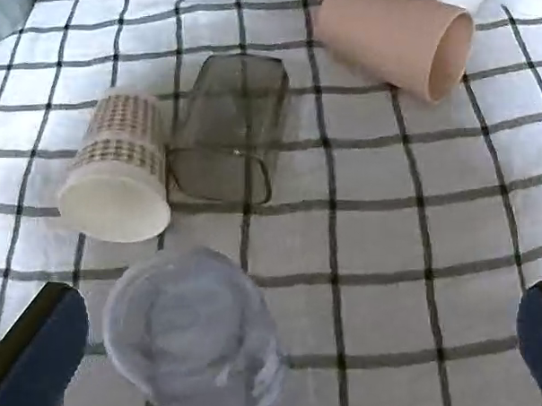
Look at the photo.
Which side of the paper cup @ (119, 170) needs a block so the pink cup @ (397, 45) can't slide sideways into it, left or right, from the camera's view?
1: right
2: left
1
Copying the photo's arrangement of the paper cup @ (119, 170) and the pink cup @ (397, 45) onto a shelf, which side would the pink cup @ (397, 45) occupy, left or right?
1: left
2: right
2
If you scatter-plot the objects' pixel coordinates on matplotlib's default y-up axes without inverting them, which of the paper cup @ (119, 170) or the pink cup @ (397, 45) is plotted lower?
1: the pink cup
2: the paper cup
1
